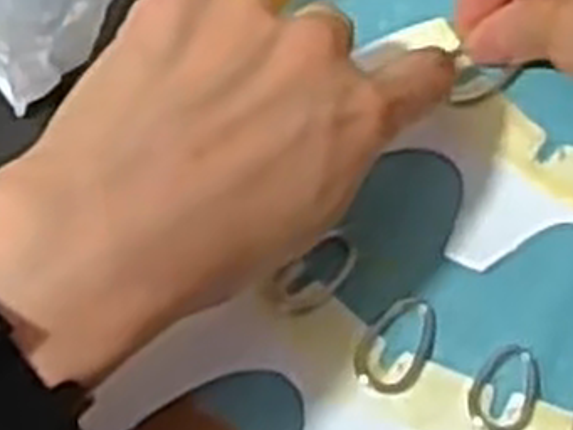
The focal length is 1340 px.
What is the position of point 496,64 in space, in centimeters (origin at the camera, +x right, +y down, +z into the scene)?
(7.0, -5.0, 44.9)

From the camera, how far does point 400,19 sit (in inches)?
18.26

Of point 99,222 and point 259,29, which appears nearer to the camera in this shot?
point 99,222

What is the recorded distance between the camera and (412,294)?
1.412 feet

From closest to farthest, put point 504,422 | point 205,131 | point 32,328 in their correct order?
point 32,328 < point 205,131 < point 504,422

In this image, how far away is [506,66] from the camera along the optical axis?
0.45 m

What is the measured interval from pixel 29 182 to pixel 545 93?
0.665 ft

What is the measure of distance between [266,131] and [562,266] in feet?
0.44

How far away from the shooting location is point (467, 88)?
452 millimetres

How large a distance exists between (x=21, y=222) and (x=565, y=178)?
0.659 ft

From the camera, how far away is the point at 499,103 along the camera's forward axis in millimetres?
448

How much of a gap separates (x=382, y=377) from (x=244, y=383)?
44 mm

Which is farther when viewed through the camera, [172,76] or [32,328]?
[172,76]

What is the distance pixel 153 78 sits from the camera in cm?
33.5

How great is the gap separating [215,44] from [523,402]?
0.509 feet

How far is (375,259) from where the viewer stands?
0.43 m

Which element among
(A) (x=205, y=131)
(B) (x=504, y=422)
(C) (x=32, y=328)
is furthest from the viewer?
(B) (x=504, y=422)

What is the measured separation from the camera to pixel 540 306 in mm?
428

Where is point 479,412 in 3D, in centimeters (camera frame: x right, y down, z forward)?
(6.0, 6.1, 41.8)

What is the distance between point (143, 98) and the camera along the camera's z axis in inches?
12.99

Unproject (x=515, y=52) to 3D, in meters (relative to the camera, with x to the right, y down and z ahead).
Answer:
(0.075, -0.054, 0.443)

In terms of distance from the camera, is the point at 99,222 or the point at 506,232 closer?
the point at 99,222

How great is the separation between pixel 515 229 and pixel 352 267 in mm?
54
